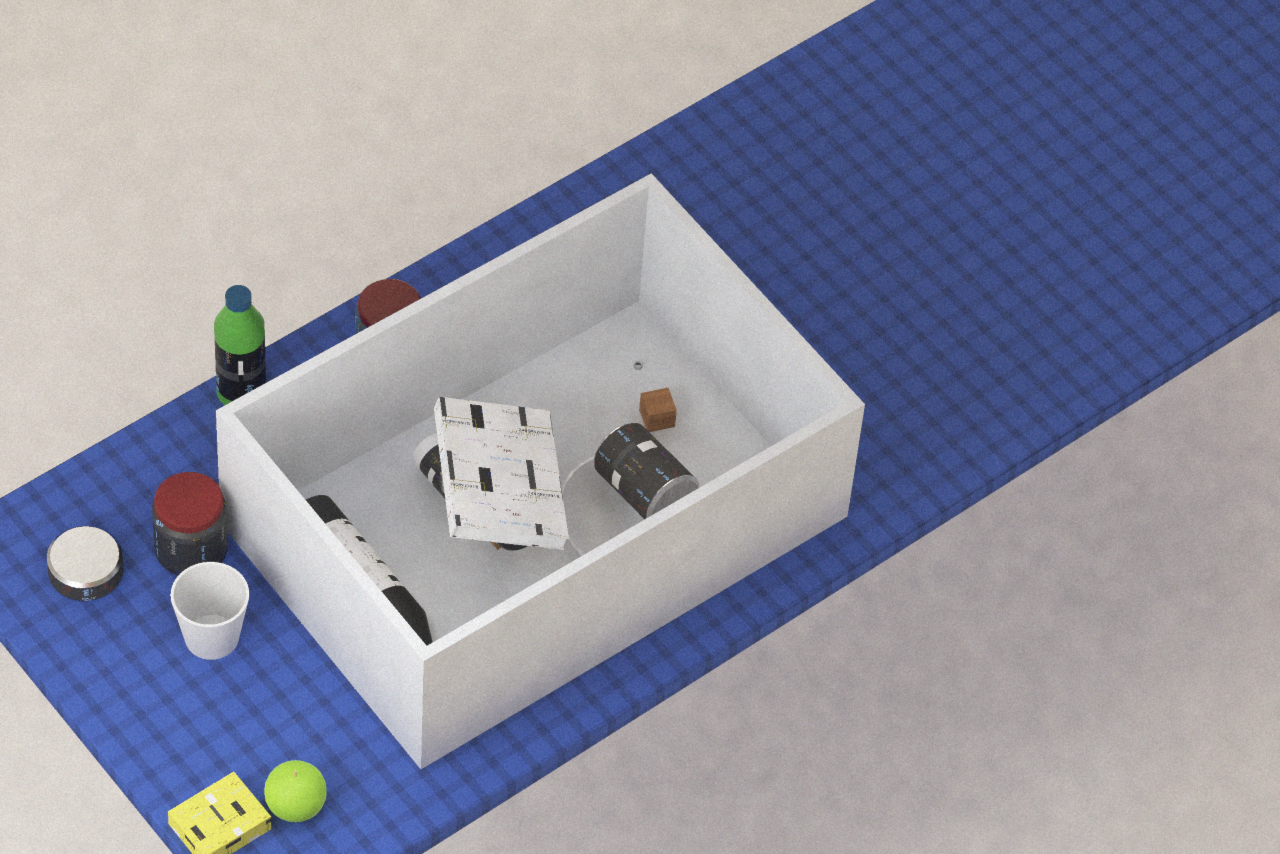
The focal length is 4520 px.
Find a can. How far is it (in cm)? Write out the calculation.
Location: (642, 469)
Edges: (620, 493), (665, 448)
Size in the image = √((665 − 620)² + (493 − 448)²) = 64 px
Actual size ≈ 7.2 cm
Distance from the camera = focal length × actual size / size in the image = 4520 × 7.2 / 64 = 508.5 cm
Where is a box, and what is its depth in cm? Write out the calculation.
Location: (220, 818)
Edges: (184, 842), (255, 798)
Size in the image = √((255 − 184)² + (842 − 798)²) = 84 px
Actual size ≈ 9.2 cm
Distance from the camera = focal length × actual size / size in the image = 4520 × 9.2 / 84 = 495.0 cm
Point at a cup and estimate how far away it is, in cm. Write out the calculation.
Location: (210, 608)
Edges: (199, 563), (229, 653)
Size in the image = √((229 − 199)² + (653 − 563)²) = 95 px
Actual size ≈ 10.6 cm
Distance from the camera = focal length × actual size / size in the image = 4520 × 10.6 / 95 = 504.3 cm
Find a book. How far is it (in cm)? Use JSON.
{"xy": [500, 473], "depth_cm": 499.8}
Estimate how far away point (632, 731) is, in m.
5.750
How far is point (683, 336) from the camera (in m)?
5.325
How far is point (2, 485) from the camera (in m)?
5.922
